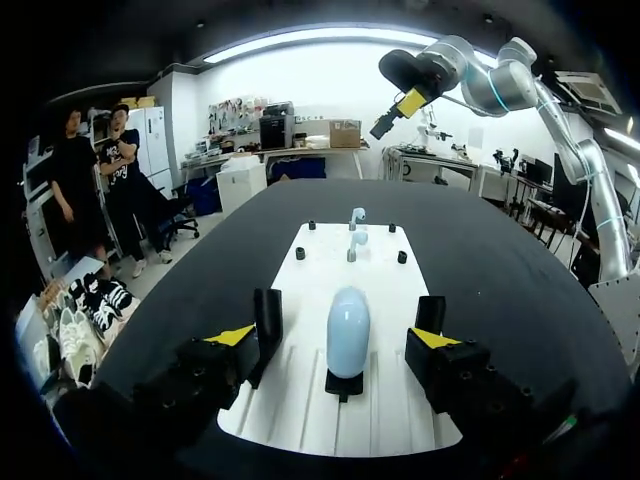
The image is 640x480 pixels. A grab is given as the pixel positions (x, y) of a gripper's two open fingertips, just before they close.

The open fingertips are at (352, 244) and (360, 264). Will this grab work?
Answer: Yes

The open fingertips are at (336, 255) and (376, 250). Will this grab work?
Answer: Yes

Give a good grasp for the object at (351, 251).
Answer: [[335, 258], [376, 248]]

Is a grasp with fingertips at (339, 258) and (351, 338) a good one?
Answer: No

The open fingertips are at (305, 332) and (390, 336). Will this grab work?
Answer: Yes

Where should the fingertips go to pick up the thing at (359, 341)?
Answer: [[310, 344], [383, 347]]

